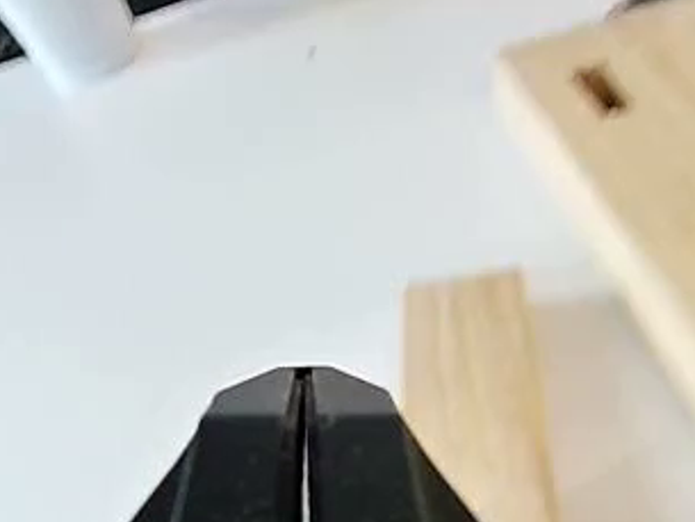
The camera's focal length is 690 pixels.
1. how far the spot at pixel (632, 117) from the spot at pixel (639, 463)
(in inches) Tell me briefly.
approx 4.9 in
2. Estimate how far from the lens the spot at pixel (687, 240) is. (in inches) Tell me briefly.
Around 7.9 in.
3. Is the spot at pixel (609, 500) nearer to the camera than the spot at pixel (158, 514), or the other way round? Tell me briefly.
The spot at pixel (158, 514) is closest.
4. How far does the spot at pixel (639, 463) lie from the point of view of this shot, in inches? Tell me briefly.
6.8 in from the camera.
